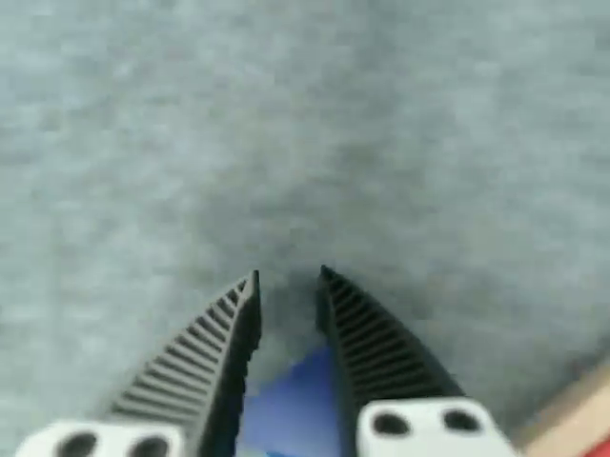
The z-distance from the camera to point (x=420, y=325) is 11.1 centimetres.
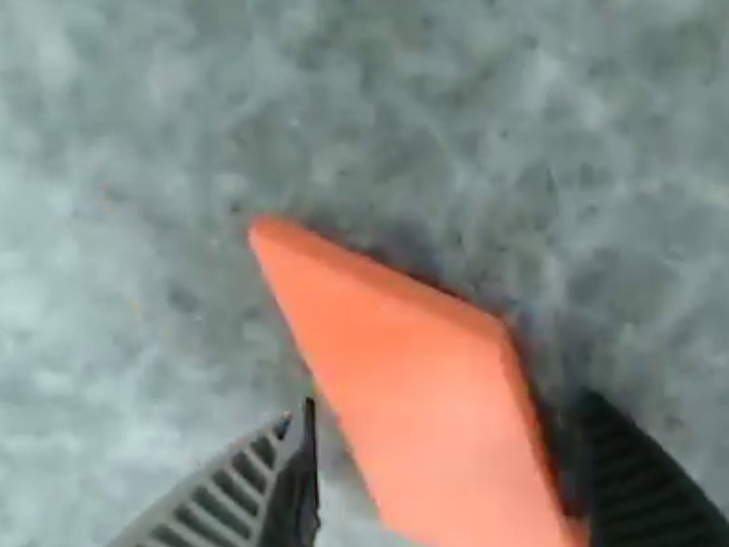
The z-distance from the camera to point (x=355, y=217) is 11.2 centimetres.
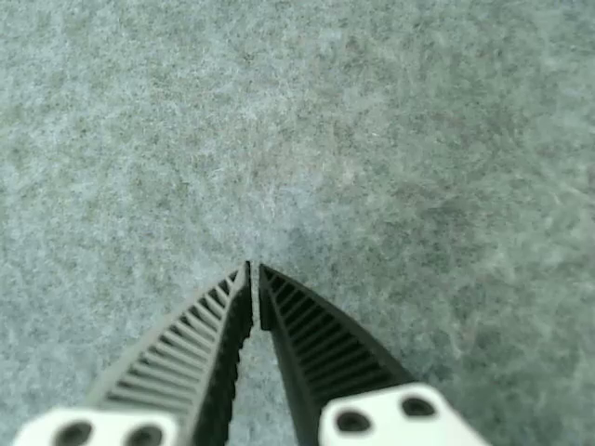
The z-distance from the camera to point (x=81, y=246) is 16.1 centimetres.
